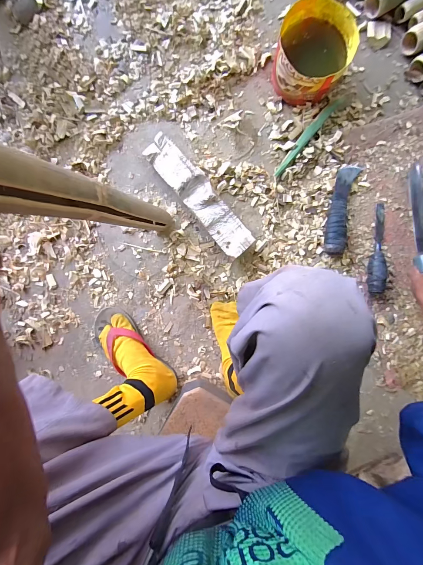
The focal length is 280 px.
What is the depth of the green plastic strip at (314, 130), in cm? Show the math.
Edges: (347, 97), (274, 175)
Physical size ≈ 23.5 cm
Apparent size = √((347 − 274)² + (175 − 97)²) = 107 px
Depth = focal length × physical size / apparent size = 280 × 23.5 / 107 = 61.5 cm
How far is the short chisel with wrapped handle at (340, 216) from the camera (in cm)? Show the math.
Edges: (350, 165), (331, 255)
Physical size ≈ 19.9 cm
Apparent size = √((350 − 331)² + (255 − 165)²) = 92 px
Depth = focal length × physical size / apparent size = 280 × 19.9 / 92 = 60.6 cm
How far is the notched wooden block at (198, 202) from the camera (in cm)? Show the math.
Edges: (153, 140), (246, 250)
Physical size ≈ 31.1 cm
Apparent size = √((246 − 153)² + (250 − 140)²) = 144 px
Depth = focal length × physical size / apparent size = 280 × 31.1 / 144 = 60.5 cm
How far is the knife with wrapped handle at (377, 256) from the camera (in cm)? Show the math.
Edges: (383, 203), (375, 296)
Physical size ≈ 20.6 cm
Apparent size = √((383 − 375)² + (296 − 203)²) = 93 px
Depth = focal length × physical size / apparent size = 280 × 20.6 / 93 = 62.0 cm
